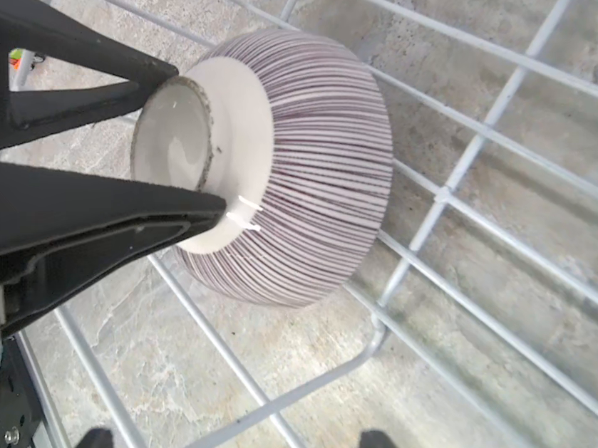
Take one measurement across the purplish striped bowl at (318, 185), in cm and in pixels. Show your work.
Physical span ≈ 9.4 cm
Opposite edges: (210, 53), (343, 283)
Span in the image = √((343 - 210)² + (283 - 53)²) = 266 px
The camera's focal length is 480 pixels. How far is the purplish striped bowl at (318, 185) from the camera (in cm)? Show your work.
Depth = focal length · physical span / span in the image = 480 · 9.4 / 266 = 17.0 cm
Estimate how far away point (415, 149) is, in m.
0.21
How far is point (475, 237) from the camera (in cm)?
19.2
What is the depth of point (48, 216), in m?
0.11
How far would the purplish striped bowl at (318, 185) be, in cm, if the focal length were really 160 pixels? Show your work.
Depth = focal length · physical span / span in the image = 160 · 9.4 / 266 = 5.7 cm
